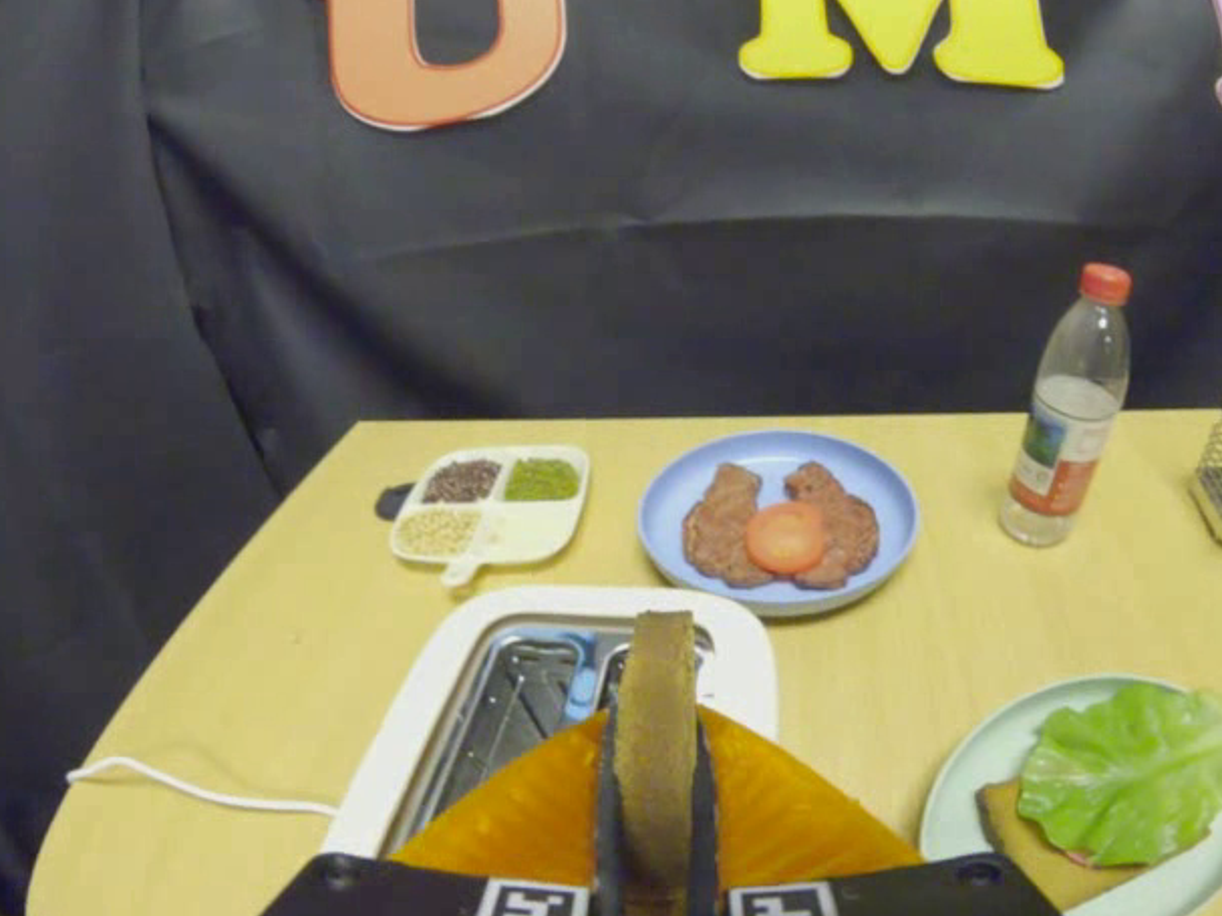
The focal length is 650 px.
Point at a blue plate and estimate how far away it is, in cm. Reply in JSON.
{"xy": [772, 451], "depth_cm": 58.0}
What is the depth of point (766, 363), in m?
0.78
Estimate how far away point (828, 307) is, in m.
0.73
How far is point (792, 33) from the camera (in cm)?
56.9
